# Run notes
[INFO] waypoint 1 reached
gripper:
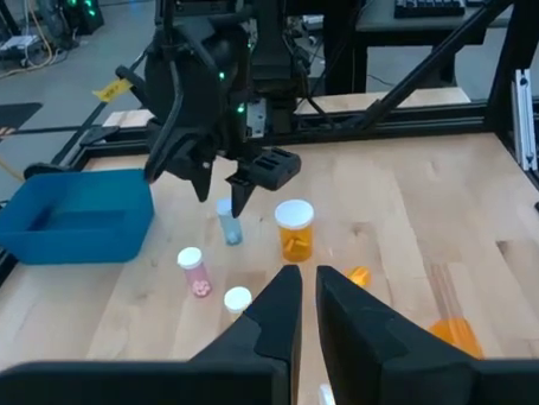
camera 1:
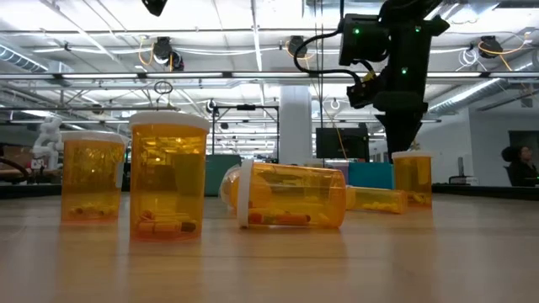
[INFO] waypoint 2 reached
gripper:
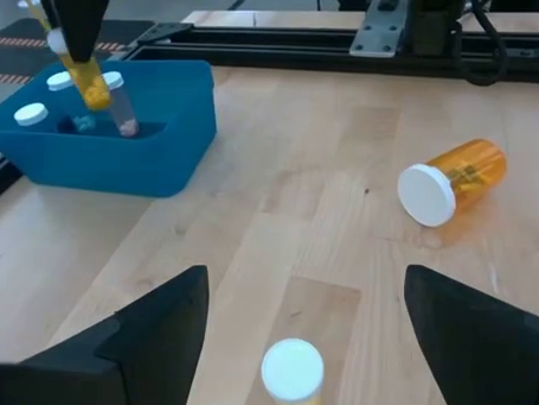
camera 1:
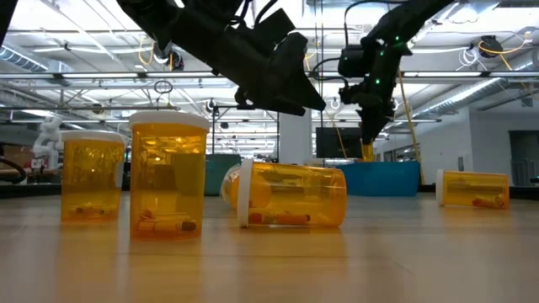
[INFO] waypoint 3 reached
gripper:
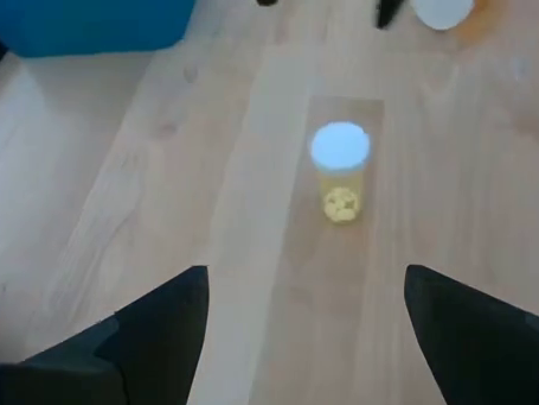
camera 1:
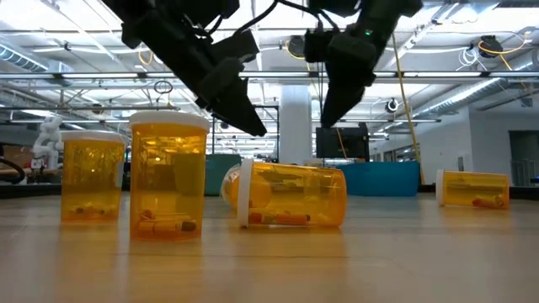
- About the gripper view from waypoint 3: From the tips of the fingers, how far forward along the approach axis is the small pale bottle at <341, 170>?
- About 6.6 cm
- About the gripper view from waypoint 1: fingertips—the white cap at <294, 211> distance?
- About 33.7 cm
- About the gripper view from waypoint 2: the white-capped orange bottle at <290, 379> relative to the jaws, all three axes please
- Left 0.3 cm / down 6.1 cm / forward 2.9 cm
